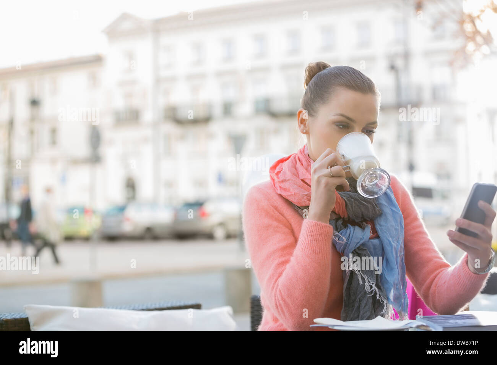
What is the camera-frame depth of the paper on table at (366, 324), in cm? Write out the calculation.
Edge pixels: (311, 325), (420, 324)
Actual size parallel to the image plane ~ 28.1 cm
Apparent size = sqrt((420 - 311)**2 + (325 - 324)**2) = 109 px
Focal length ~ 550 px
Depth = focal length * actual size / apparent size = 550 * 28.1 / 109 = 141.8 cm
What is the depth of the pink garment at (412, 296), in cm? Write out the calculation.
Edge pixels: (393, 314), (437, 314)
Actual size parallel to the image plane ~ 16.6 cm
Apparent size = 437 - 393 = 44 px
Depth = focal length * actual size / apparent size = 550 * 16.6 / 44 = 207.5 cm
